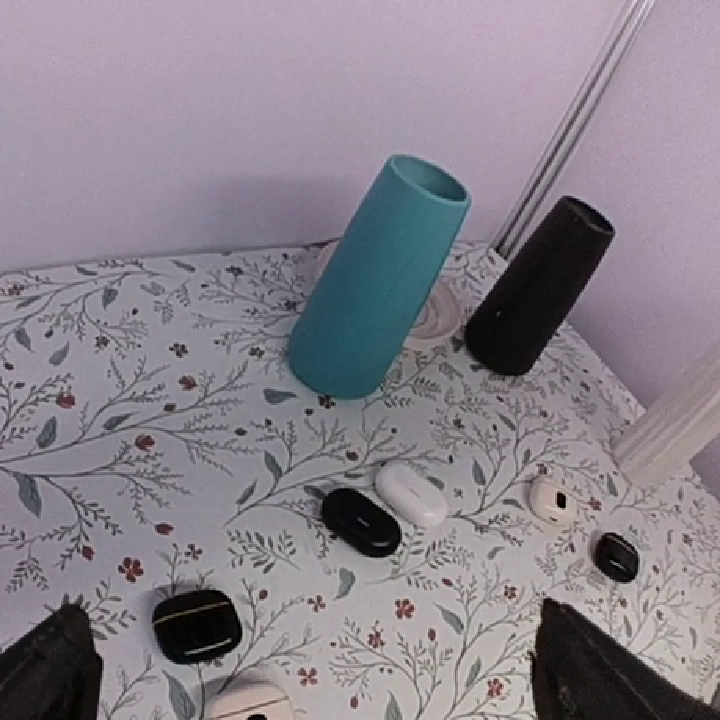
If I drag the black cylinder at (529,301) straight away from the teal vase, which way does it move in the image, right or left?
right

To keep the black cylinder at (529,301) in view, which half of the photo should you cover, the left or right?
left

